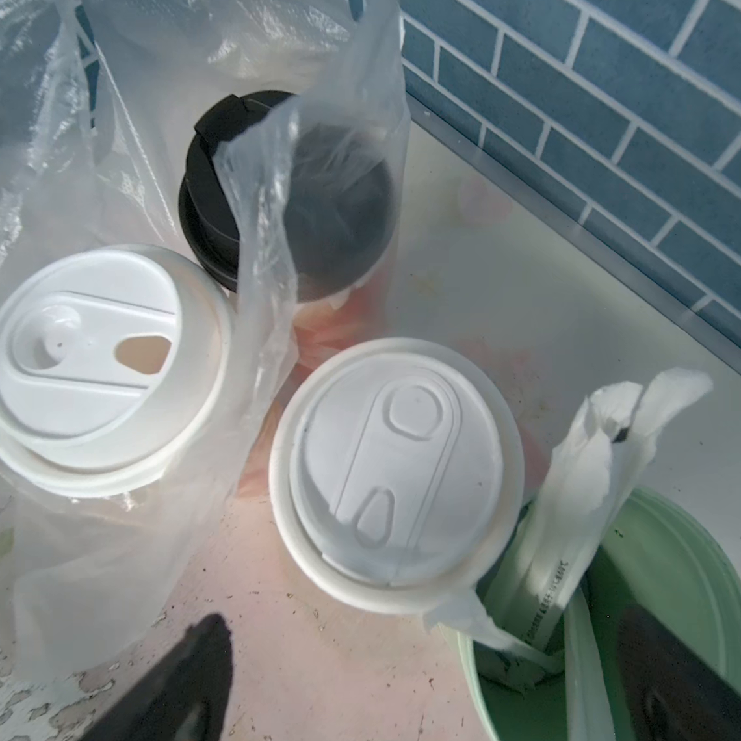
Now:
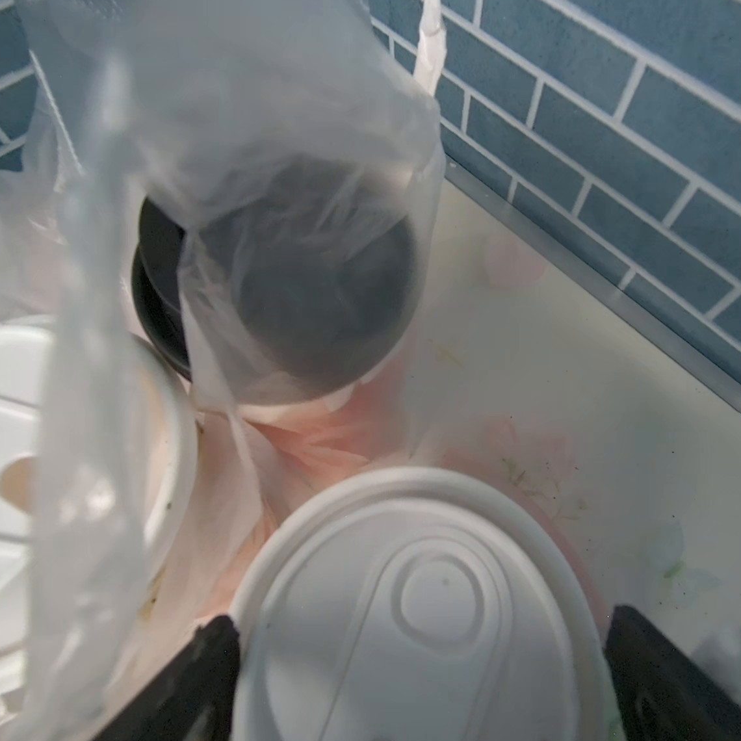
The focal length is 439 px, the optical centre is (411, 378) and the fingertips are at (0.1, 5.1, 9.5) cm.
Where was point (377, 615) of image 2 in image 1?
[374, 420]
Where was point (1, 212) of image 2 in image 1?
[95, 167]
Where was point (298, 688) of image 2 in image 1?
[327, 462]
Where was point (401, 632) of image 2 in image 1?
[389, 429]
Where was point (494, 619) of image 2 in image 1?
[449, 419]
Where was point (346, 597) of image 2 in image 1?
[353, 411]
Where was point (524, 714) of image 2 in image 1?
[468, 469]
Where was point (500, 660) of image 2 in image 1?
[453, 441]
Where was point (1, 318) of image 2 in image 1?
[90, 247]
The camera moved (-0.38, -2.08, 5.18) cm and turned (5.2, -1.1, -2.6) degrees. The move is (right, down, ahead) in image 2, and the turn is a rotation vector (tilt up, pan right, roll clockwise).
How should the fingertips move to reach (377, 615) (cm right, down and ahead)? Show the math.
In image 1: (374, 420)
Lens distortion: small
Without the rotation = (374, 420) rotated by (-5.2, 1.1, 2.6) degrees = (379, 459)
Shift in y = 459 - 615 = -156 px
Pixels from centre = 459 - 378 = 81 px
Depth = (focal length * move down - pixels from centre * move ahead) / shift = (439 * (-2.08) - 81 * 5.18) / (-156) = (-913.12 - 419.58) / (-156) = -1332.7 / (-156) = 8.5 cm
Right of the camera ~ -0.7 cm
Down from the camera ~ 4.3 cm
Offset = (right, down, depth) - fingertips = (-0.7, 4.3, 8.5) - (0.1, 5.1, 9.5) = (-0.8, -0.8, -1.0) cm
If I closed now, would that point be between the fingertips? maybe
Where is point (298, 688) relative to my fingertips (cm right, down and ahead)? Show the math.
In image 1: (327, 462)
Lens distortion: small
Without the rotation = (327, 462) rotated by (-5.2, 1.1, 2.6) degrees = (329, 500)
Shift in y = 500 - 688 = -188 px
Pixels from centre = 500 - 378 = 122 px
Depth = (focal length * move down - pixels from centre * move ahead) / shift = (439 * (-2.08) - 122 * 5.18) / (-188) = (-913.12 - 631.96) / (-188) = -1545.08 / (-188) = 8.2 cm
Right of the camera ~ -2.1 cm
Down from the camera ~ 5.4 cm
Offset = (right, down, depth) - fingertips = (-2.1, 5.4, 8.2) - (0.1, 5.1, 9.5) = (-2.2, 0.3, -1.3) cm
If I closed now, would that point be between the fingertips? maybe
